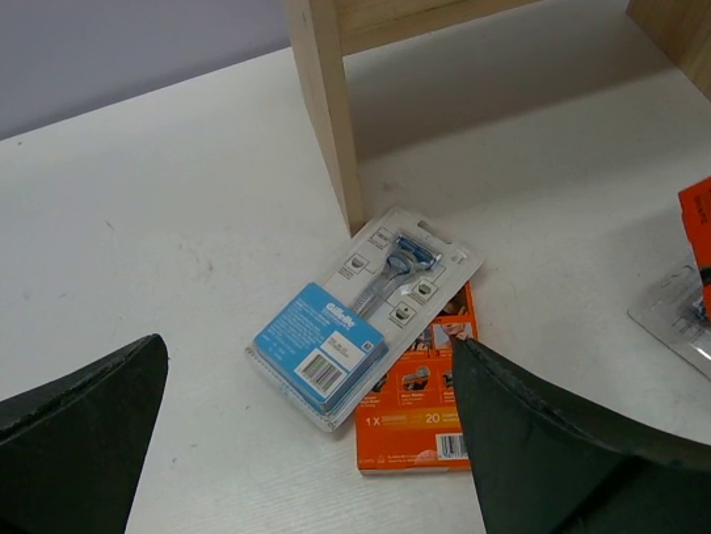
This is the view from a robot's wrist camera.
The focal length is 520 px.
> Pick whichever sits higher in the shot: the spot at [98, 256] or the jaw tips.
The spot at [98, 256].
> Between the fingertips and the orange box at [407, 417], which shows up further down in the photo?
The orange box at [407, 417].
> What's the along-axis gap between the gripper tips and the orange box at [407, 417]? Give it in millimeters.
84 mm forward.
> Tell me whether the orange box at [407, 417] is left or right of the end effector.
right
